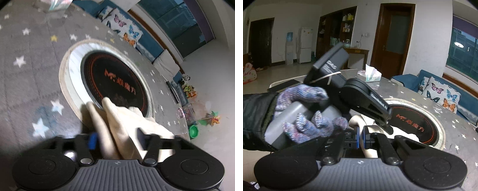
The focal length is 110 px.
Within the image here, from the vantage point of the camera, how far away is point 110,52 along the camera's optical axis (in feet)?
1.086

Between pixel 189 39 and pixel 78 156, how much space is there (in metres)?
3.367

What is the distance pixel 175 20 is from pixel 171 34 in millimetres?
443

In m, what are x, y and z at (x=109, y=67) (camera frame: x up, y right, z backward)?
(0.097, -0.023, -0.290)

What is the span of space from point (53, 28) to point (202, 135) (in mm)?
2328

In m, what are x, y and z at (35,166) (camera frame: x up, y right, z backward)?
(-0.038, -0.050, -0.042)

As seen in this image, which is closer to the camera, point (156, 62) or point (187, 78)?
point (156, 62)

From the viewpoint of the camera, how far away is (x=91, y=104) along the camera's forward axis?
0.574 feet

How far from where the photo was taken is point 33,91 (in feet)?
0.399

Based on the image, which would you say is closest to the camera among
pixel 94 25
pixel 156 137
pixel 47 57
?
pixel 156 137

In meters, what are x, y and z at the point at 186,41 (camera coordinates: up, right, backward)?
(1.682, 1.844, -2.192)

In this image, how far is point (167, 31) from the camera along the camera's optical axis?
2.059 metres

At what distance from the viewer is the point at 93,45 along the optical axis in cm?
28.3

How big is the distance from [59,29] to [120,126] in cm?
28.4

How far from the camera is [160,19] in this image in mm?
1828

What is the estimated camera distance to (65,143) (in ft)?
0.261

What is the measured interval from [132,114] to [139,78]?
219 millimetres

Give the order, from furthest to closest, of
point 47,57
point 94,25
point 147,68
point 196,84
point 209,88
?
point 196,84, point 209,88, point 147,68, point 94,25, point 47,57

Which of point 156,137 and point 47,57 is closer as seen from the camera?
point 156,137

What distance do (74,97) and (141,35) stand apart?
1.653m

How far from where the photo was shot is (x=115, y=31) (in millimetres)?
1176

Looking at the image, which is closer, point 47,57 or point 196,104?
point 47,57

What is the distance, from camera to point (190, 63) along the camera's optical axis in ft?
7.689
